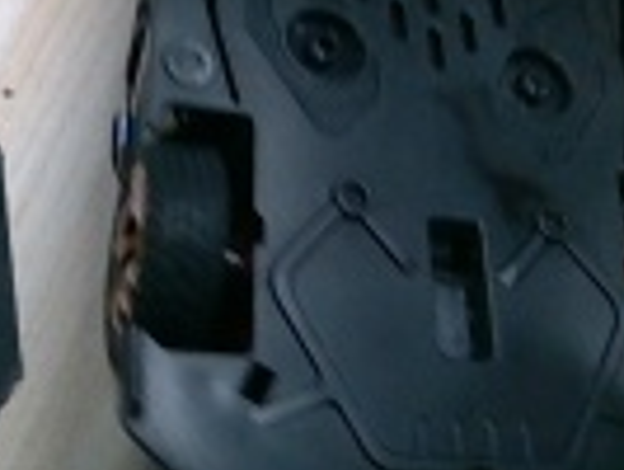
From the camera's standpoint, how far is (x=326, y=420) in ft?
0.269

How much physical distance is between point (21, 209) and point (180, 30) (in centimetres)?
5.6

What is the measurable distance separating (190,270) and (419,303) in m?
0.020

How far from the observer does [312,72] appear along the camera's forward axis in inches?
3.71

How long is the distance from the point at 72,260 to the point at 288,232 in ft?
0.186

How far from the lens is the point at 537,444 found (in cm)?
10.0

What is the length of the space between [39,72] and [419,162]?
0.076 metres

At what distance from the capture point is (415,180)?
3.65 inches

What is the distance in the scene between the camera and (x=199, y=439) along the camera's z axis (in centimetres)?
8.0

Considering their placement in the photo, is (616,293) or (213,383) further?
(616,293)

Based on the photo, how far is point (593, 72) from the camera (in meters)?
0.109

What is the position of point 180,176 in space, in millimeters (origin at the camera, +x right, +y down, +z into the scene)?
(-11, -5, 89)

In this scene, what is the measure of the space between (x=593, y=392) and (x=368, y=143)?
35 millimetres

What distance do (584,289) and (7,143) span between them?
0.268 feet

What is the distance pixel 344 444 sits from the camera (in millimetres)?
82

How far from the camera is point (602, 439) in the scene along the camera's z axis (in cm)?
10.2

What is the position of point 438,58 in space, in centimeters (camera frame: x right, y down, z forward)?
(1.3, -1.8, 10.0)

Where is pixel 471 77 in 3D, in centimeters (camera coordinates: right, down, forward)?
(1.6, -1.6, 9.9)

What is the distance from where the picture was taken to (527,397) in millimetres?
100
